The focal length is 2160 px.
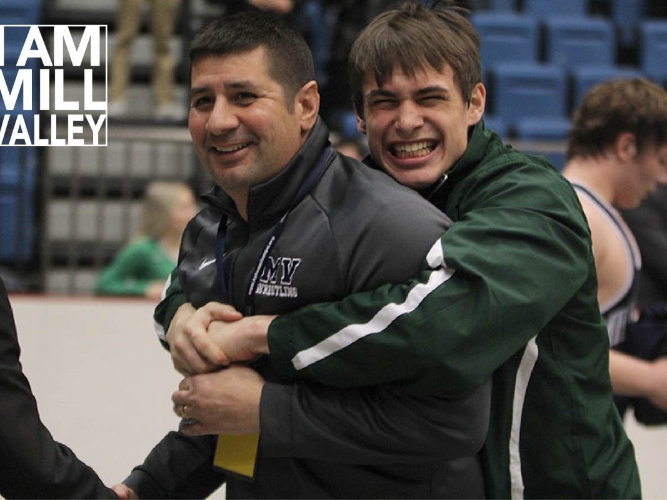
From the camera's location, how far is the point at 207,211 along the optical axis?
4199 mm

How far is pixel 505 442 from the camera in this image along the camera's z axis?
372 centimetres

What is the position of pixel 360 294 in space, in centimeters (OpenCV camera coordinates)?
(4, 7, 336)

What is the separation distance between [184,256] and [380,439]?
841mm

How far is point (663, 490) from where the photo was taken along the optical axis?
10.0 meters

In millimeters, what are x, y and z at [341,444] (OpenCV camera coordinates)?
(12, 305, 3383)

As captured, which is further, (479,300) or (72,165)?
(72,165)

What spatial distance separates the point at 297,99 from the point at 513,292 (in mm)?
584

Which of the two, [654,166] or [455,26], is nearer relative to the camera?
[455,26]

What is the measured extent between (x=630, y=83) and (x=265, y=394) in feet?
9.28

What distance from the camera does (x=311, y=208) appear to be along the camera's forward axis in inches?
140

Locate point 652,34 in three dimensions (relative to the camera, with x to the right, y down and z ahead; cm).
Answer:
(227, -153, 1535)

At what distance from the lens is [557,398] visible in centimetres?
371

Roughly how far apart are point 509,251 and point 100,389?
681cm

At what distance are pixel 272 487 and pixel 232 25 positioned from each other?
0.77 m

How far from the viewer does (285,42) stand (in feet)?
12.0

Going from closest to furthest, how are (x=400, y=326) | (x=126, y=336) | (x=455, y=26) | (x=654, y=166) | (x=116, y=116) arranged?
(x=400, y=326) < (x=455, y=26) < (x=654, y=166) < (x=126, y=336) < (x=116, y=116)

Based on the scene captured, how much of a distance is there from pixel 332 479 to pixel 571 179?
2.51 metres

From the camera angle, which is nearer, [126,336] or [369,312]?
[369,312]

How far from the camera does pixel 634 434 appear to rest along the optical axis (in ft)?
33.0

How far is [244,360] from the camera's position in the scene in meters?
3.55

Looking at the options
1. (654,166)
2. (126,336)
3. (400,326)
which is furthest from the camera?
(126,336)

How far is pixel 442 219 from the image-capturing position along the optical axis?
354 cm
